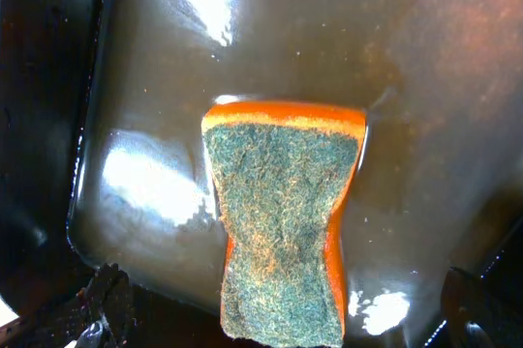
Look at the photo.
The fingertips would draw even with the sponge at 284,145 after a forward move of 25 millimeters.
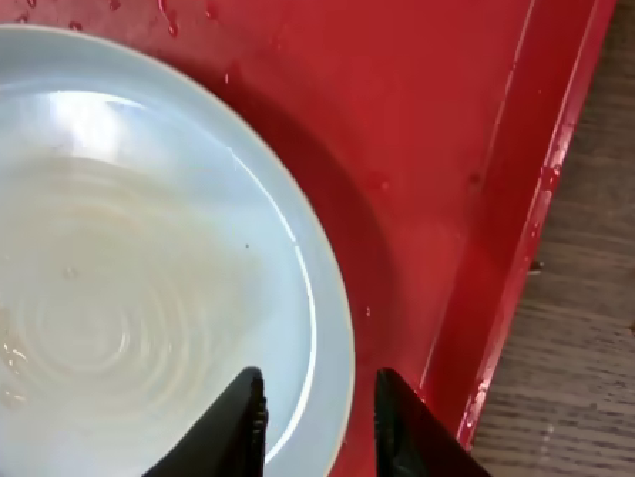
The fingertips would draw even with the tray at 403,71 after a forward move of 66 millimeters.
